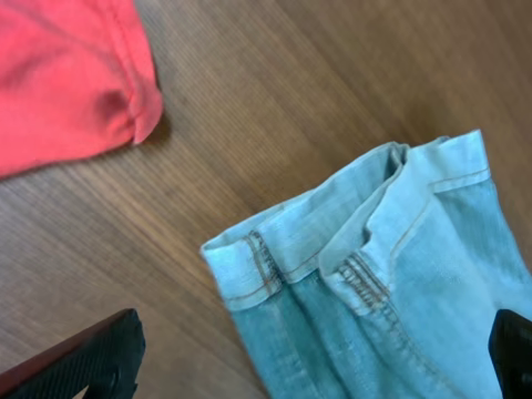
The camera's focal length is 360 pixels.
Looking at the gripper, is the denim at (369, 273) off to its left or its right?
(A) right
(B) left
A
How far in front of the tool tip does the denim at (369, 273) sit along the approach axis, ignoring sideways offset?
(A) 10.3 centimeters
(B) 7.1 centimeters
B
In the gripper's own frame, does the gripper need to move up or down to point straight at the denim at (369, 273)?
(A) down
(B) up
A
